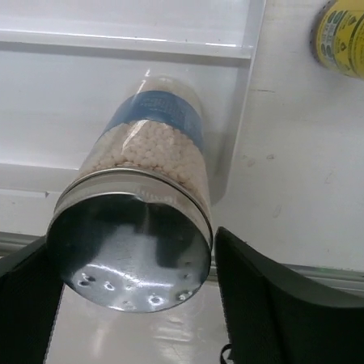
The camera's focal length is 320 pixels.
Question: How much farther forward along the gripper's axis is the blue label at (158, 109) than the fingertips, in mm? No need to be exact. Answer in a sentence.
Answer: The approach-axis offset between the TCP and the blue label at (158, 109) is 53 mm.

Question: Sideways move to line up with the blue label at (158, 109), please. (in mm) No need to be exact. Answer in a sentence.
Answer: The lateral offset of the blue label at (158, 109) from the gripper fingertips is 7 mm to the right.

